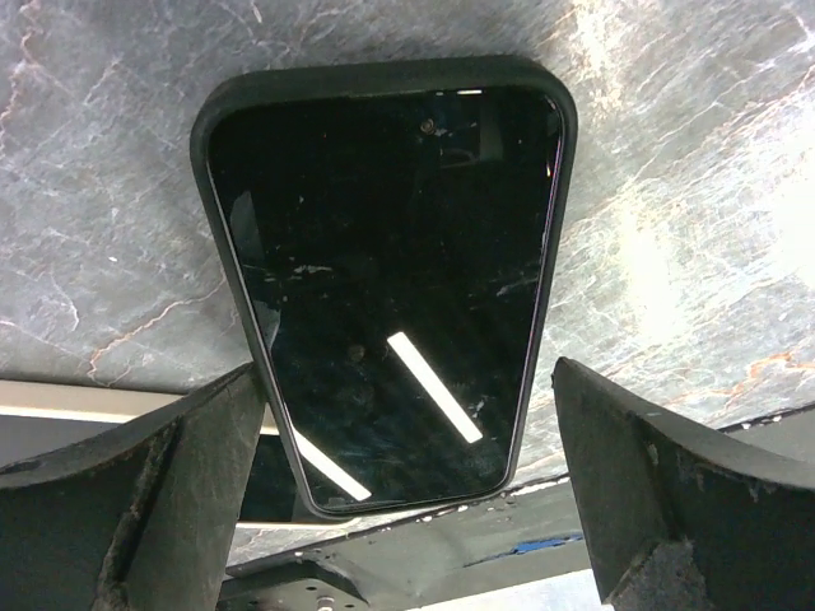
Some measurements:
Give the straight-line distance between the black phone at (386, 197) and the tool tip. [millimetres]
The straight-line distance between the gripper tips and the black phone at (386, 197) is 61mm.
